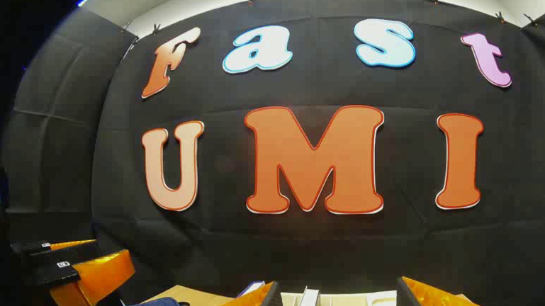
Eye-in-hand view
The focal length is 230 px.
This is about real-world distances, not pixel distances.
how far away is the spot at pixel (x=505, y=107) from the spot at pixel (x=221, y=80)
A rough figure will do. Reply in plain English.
Between the spot at pixel (x=221, y=80) and the spot at pixel (x=505, y=107), the distance is 902 mm.

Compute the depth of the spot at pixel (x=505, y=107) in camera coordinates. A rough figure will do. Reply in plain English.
The range from the camera to the spot at pixel (x=505, y=107) is 415 mm.

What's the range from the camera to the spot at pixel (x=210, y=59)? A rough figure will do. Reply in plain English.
The distance from the camera to the spot at pixel (x=210, y=59) is 688 mm.

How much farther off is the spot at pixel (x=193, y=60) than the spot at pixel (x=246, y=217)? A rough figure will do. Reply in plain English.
From the camera, the spot at pixel (x=193, y=60) is more distant than the spot at pixel (x=246, y=217) by 123 mm.

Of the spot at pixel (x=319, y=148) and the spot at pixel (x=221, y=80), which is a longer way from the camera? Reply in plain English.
Depth comparison of the spot at pixel (x=319, y=148) and the spot at pixel (x=221, y=80): the farther is the spot at pixel (x=221, y=80).

